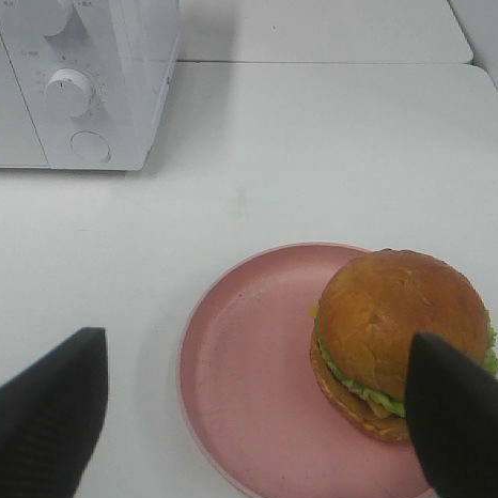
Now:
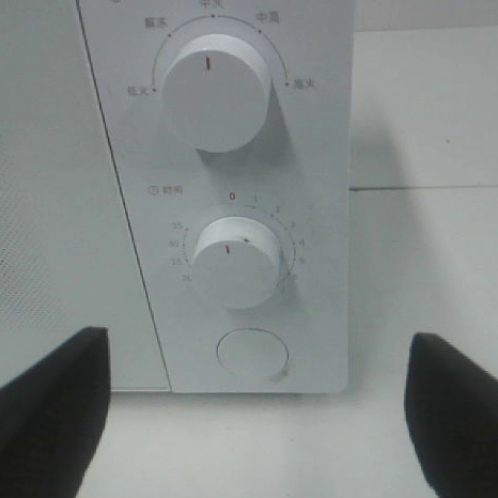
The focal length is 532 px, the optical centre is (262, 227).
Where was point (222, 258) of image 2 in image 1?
[59, 89]
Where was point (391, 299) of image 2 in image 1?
[193, 129]
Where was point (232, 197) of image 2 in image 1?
[64, 58]
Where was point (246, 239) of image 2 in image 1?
[70, 80]
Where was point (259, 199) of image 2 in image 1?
[77, 60]
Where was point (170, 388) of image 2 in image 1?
[49, 166]
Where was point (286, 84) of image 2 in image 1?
[79, 4]
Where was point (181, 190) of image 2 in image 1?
[37, 53]
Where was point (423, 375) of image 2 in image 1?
on the gripper
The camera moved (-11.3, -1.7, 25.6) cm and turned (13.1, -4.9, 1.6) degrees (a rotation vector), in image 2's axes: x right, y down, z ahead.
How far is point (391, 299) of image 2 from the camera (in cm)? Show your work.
Match in image 1: (193, 129)
Lens distortion: small
Corrected for the turn = (193, 129) rotated by (-13.1, 4.9, -1.6) degrees = (239, 253)
Parallax in x = 239 - 391 = -152 px
Pixels from centre = 239 - 262 = -23 px
Depth = (focal length × move right - pixels from centre × move ahead) / parallax = (532 × (-11.3) - (-23) × 25.6) / (-152) = (-6011.6 - (-588.8)) / (-152) = -5422.8 / (-152) = 35.7 cm
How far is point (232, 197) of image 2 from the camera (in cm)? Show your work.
Match in image 1: (64, 58)
Lens distortion: small
Corrected for the turn = (64, 58) rotated by (-13.1, 4.9, -1.6) degrees = (119, 192)
Parallax in x = 119 - 232 = -113 px
Pixels from centre = 119 - 262 = -143 px
Depth = (focal length × move right - pixels from centre × move ahead) / parallax = (532 × (-11.3) - (-143) × 25.6) / (-113) = (-6011.6 - (-3660.8)) / (-113) = -2350.8 / (-113) = 20.8 cm
